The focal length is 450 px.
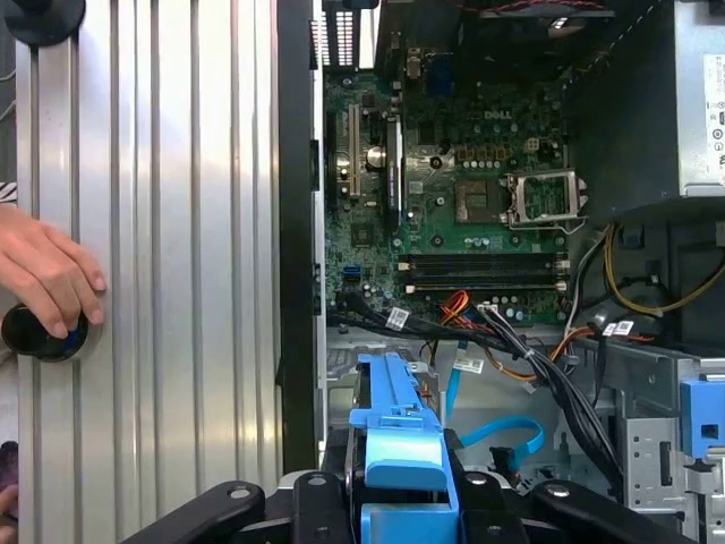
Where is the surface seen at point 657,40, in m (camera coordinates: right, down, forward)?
(0.209, -0.166, 0.313)

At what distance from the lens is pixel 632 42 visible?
34.0cm

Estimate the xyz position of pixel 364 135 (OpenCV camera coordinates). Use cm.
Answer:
(0.4, -13.4, 42.5)

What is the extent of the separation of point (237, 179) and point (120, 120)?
0.13m

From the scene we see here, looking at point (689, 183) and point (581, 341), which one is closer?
point (689, 183)

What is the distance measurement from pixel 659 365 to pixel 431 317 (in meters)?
0.18

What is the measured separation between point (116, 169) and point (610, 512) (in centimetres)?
48.1

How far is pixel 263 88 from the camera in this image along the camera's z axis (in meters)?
0.45

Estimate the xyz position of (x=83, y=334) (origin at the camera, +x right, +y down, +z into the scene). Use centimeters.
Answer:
(-25.9, 5.4, 41.8)

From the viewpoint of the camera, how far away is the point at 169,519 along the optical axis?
0.305 feet

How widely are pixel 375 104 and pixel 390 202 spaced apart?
0.411 feet

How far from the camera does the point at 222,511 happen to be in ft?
0.31

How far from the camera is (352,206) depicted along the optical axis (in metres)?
0.43

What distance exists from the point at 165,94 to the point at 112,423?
330mm

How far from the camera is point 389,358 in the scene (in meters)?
0.20

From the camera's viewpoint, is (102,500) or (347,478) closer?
(347,478)

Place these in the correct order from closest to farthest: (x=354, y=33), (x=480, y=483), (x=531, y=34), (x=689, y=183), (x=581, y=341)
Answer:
(x=480, y=483) → (x=689, y=183) → (x=531, y=34) → (x=354, y=33) → (x=581, y=341)

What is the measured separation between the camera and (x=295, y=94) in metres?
0.27

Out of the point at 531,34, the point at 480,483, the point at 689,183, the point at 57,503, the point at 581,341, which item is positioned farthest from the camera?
the point at 57,503

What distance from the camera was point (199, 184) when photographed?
44.5 centimetres

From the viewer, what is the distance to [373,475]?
10.5 cm

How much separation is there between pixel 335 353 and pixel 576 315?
229mm

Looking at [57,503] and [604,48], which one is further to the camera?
[57,503]
